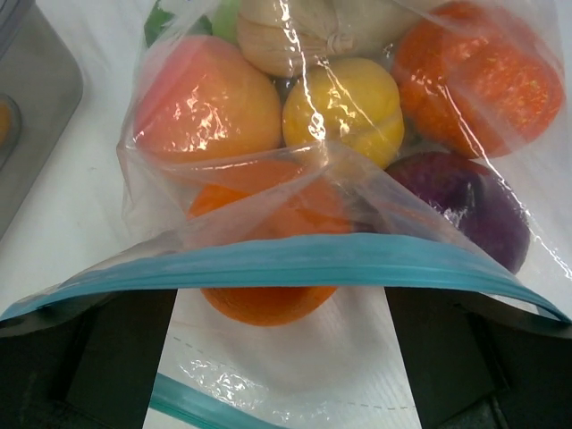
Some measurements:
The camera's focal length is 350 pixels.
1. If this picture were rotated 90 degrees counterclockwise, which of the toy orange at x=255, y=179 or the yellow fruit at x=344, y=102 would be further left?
the yellow fruit
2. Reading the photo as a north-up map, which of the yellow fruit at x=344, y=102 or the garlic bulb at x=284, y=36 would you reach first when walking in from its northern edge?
the garlic bulb
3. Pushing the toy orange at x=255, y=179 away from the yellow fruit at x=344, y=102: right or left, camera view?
left
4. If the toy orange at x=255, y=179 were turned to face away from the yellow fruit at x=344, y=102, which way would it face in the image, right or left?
left
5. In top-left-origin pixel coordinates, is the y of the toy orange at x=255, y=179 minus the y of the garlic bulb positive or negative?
positive
